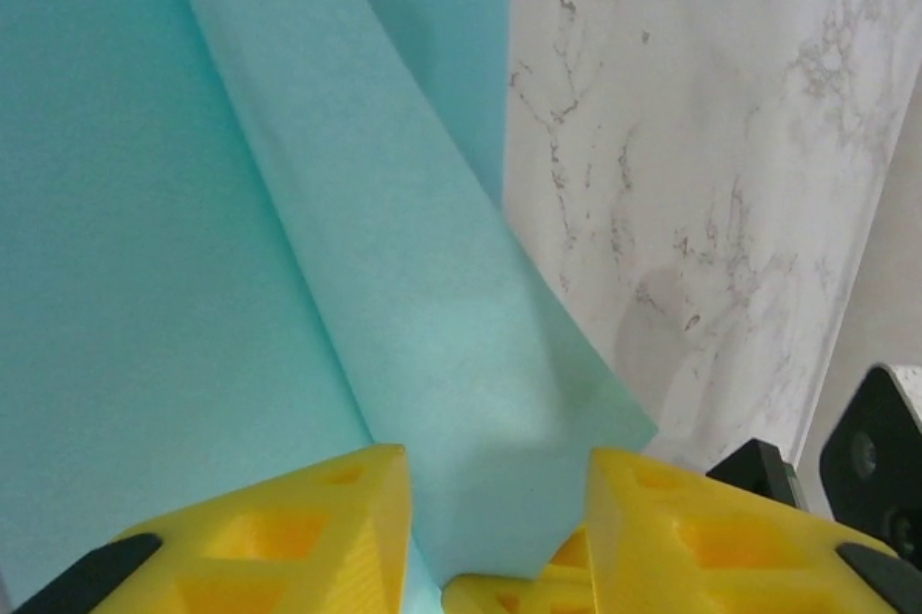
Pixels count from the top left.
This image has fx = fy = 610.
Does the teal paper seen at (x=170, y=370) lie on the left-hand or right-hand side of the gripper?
Left

